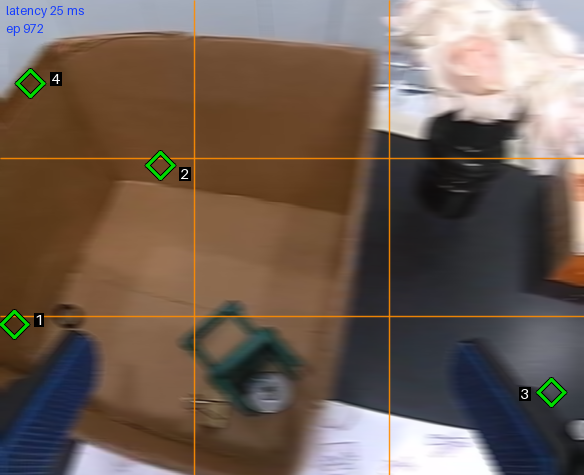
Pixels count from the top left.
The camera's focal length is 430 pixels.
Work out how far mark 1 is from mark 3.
Approximately 534 mm
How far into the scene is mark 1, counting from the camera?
Approximately 342 mm
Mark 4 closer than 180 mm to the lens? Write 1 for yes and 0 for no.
0
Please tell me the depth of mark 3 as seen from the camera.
Approximately 358 mm
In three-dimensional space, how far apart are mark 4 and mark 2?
Approximately 173 mm
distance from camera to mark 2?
Approximately 445 mm
